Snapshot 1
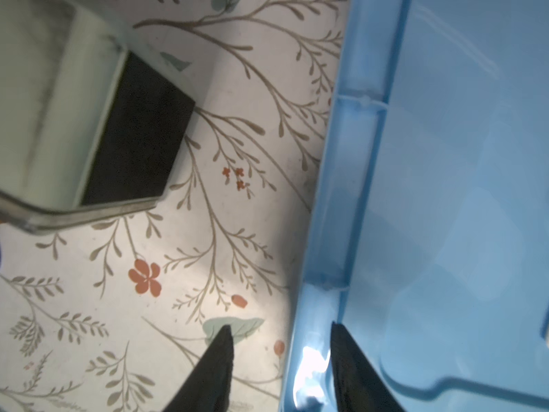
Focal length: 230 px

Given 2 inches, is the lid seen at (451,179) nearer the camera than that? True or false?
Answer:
false
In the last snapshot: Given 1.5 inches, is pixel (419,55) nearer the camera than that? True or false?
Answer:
false
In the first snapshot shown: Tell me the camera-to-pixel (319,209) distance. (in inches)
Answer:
4.1 inches
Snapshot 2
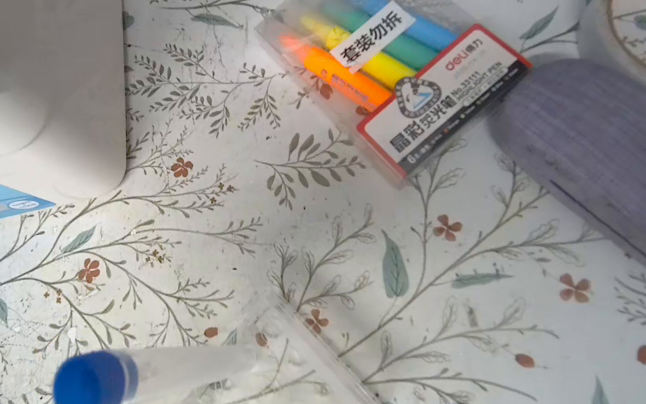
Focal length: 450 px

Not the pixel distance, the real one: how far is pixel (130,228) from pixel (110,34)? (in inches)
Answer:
5.1 inches
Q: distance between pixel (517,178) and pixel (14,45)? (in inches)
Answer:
10.4 inches
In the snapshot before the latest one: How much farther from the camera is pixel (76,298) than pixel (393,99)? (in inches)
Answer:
1.2 inches
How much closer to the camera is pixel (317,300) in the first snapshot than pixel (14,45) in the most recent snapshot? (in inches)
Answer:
2.3 inches
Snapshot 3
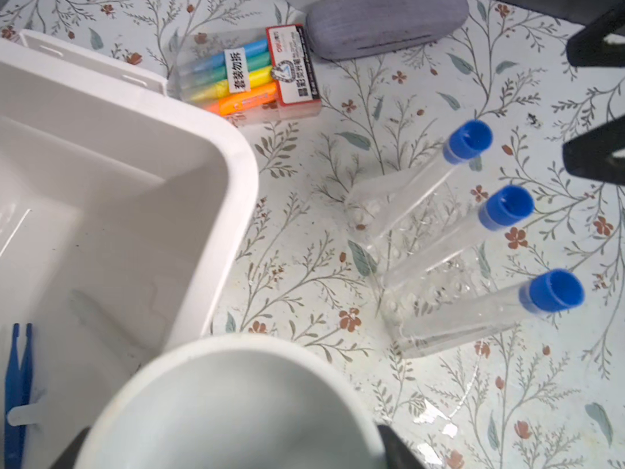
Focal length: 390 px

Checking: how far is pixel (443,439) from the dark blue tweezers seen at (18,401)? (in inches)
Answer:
12.6 inches
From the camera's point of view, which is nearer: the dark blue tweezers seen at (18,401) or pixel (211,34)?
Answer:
the dark blue tweezers seen at (18,401)
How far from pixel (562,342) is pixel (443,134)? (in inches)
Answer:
7.5 inches
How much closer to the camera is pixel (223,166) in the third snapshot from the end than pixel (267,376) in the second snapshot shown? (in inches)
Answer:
5.8 inches
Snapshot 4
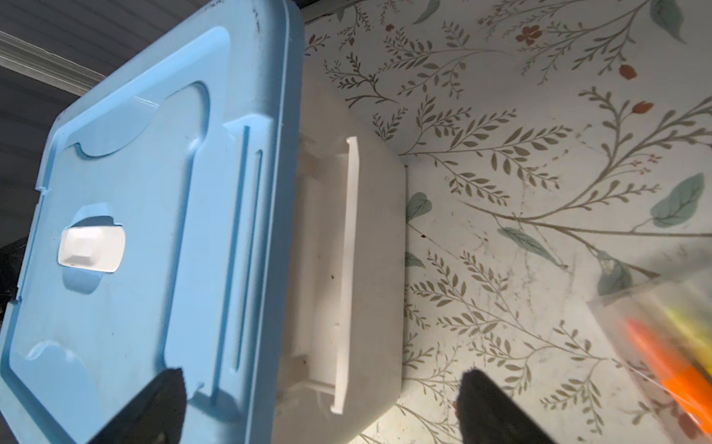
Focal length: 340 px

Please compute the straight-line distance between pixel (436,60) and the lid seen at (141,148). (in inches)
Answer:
9.3 inches
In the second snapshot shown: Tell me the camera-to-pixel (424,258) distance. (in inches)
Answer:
10.6 inches
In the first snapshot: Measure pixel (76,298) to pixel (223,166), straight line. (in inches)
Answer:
4.1 inches
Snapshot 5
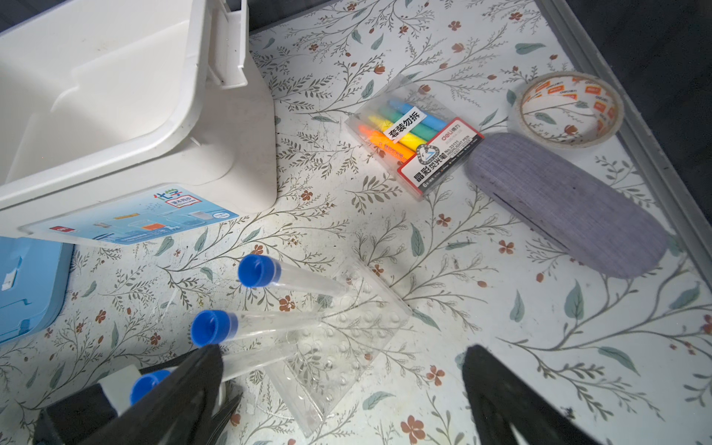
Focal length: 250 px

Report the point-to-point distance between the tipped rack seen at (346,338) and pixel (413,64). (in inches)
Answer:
13.5 inches
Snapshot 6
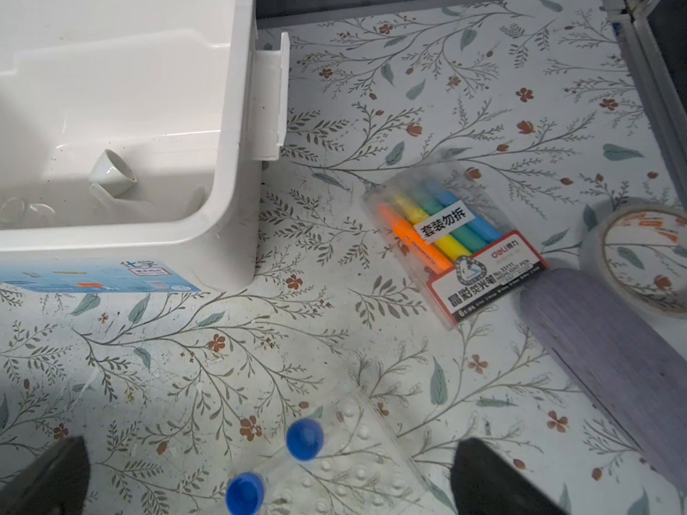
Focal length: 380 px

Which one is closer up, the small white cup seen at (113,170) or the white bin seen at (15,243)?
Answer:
the white bin
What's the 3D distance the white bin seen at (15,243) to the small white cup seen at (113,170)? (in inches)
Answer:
8.1 inches
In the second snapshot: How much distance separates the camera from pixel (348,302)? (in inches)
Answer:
10.4 inches
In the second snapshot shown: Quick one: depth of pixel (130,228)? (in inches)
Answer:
11.2 inches
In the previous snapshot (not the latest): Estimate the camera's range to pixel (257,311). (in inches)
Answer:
11.4 inches
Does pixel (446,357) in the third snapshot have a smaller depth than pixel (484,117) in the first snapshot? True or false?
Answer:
false
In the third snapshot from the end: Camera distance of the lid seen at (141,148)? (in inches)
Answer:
7.2 inches
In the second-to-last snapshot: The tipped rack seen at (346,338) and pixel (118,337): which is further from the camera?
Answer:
pixel (118,337)
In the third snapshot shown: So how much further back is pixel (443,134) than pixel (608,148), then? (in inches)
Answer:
8.8 inches
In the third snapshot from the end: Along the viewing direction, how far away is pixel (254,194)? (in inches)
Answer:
4.8 inches
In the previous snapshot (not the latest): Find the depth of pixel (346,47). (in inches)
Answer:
15.3 inches
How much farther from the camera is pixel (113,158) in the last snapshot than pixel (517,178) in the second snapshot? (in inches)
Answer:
4.2 inches
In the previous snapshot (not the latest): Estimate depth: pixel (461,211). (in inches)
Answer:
10.5 inches
